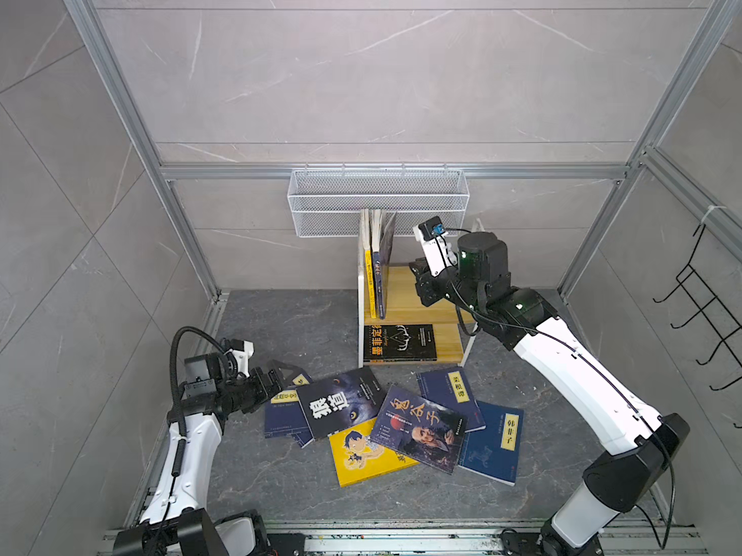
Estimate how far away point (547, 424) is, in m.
0.94
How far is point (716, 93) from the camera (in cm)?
74.6
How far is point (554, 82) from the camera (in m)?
0.81
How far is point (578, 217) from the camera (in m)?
1.08
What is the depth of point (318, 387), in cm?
97.8
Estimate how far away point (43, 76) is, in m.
0.63
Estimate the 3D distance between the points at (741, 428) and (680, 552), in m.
0.32
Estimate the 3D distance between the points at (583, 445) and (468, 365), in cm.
33.6
